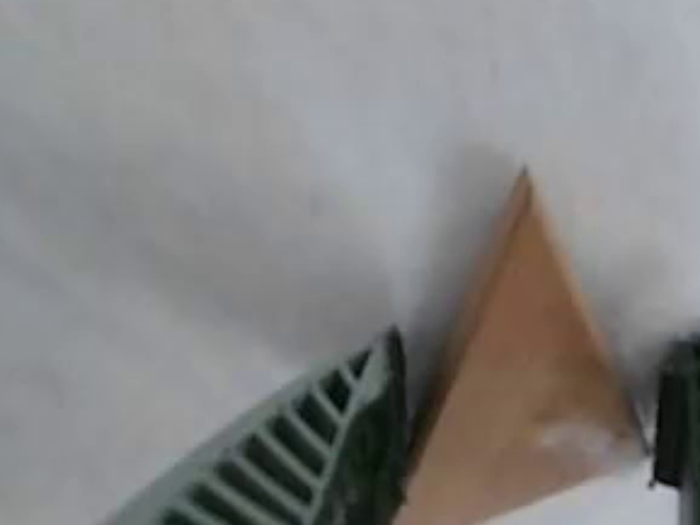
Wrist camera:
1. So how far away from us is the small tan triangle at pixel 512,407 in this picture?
About 113 millimeters
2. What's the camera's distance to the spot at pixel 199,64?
About 105 millimeters
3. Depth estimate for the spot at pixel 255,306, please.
About 115 millimeters
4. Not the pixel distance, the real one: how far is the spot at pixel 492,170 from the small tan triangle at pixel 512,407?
About 25 millimeters
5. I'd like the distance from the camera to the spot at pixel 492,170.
About 107 millimeters
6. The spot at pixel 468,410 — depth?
About 113 millimeters
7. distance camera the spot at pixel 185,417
About 121 millimeters
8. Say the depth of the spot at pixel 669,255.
About 109 millimeters
